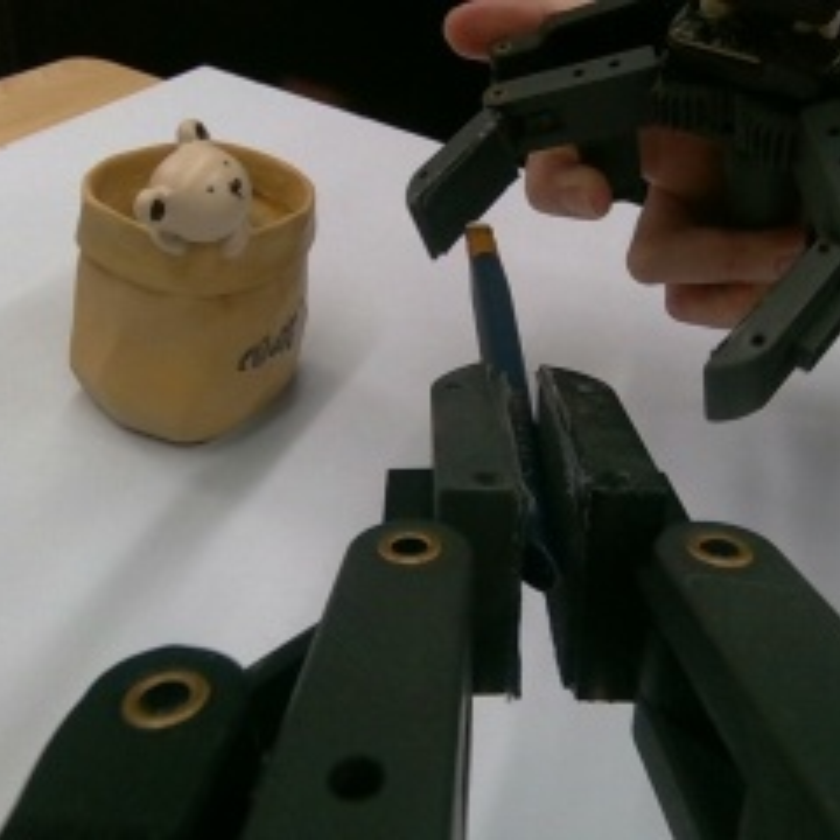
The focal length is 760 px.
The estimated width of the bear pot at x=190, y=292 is 2.9 in.
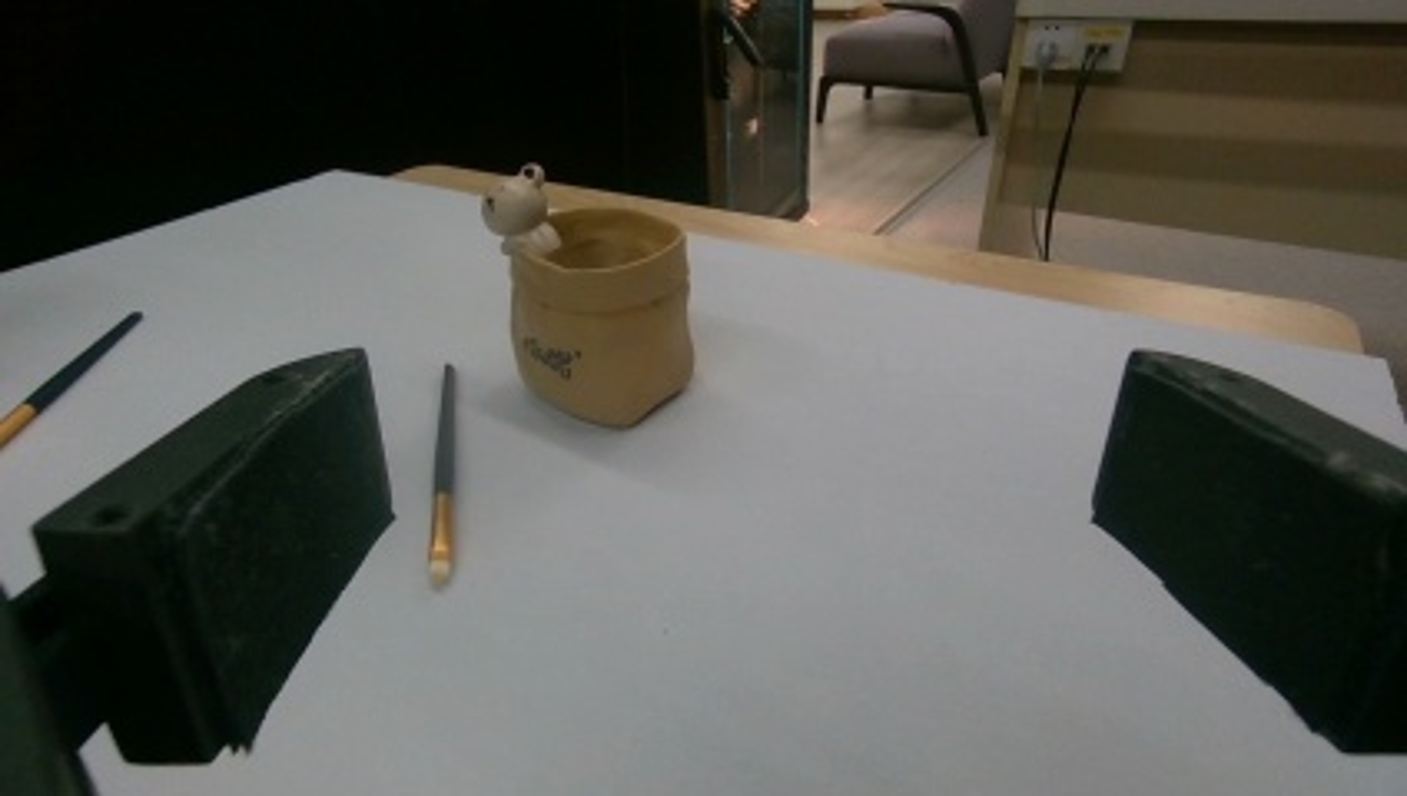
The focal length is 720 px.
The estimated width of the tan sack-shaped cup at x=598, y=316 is 3.2 in.
